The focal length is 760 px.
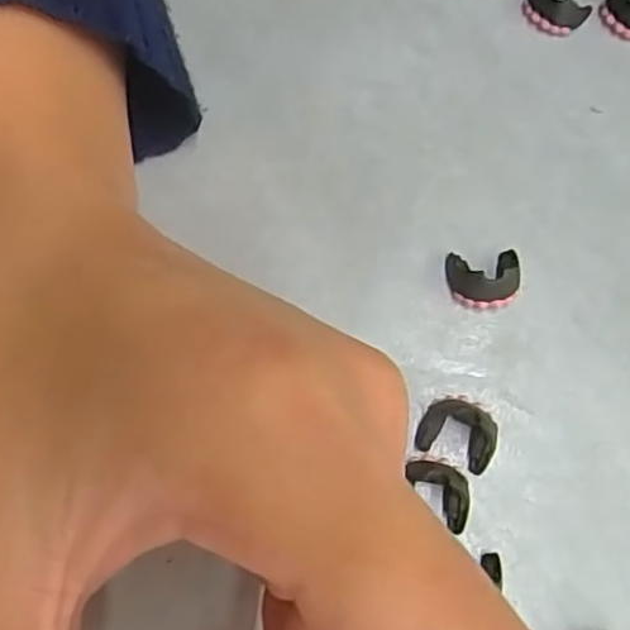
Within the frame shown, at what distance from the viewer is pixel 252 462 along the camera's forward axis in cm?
8.1

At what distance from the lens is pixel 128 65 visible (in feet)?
0.50

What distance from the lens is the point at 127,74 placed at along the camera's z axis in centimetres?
15.4

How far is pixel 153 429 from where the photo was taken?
8.6 cm

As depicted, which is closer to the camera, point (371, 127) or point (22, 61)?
point (22, 61)

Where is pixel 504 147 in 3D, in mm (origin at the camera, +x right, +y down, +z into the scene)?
(45, -40, 183)

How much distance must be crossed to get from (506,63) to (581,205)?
42 mm

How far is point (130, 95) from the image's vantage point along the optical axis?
160mm

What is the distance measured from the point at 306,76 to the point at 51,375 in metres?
0.12

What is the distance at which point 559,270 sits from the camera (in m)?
0.17

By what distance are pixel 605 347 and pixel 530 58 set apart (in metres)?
0.08

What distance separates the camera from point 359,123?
0.18 m

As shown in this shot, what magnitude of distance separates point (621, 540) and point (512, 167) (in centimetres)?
8.7

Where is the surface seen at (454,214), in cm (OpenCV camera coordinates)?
(3.3, -2.4, 17.7)

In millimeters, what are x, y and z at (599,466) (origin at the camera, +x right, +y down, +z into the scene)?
(59, 31, 158)

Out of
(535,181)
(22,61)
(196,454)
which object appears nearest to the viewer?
(196,454)

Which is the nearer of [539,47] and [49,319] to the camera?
[49,319]

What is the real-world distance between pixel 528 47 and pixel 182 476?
0.16 meters

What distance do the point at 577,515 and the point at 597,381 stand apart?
3.0 cm

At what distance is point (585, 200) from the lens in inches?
7.12

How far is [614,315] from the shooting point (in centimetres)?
17.1

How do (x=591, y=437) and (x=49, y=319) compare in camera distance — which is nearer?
(x=49, y=319)

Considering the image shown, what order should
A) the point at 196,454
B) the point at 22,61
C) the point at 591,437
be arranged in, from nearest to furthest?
the point at 196,454, the point at 22,61, the point at 591,437
